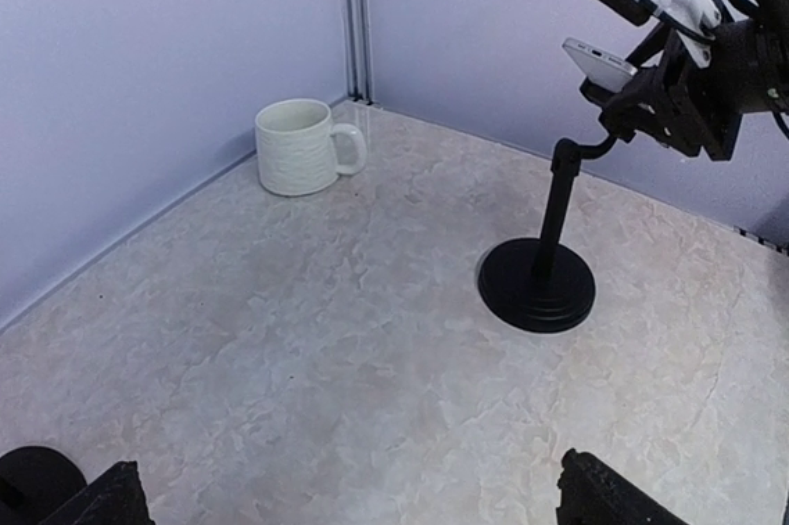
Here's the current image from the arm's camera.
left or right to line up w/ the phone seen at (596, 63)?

Right.

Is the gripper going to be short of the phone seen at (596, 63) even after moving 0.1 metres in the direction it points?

Yes.

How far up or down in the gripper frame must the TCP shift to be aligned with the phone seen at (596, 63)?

0.074 metres up.

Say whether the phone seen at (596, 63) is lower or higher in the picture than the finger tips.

Higher.

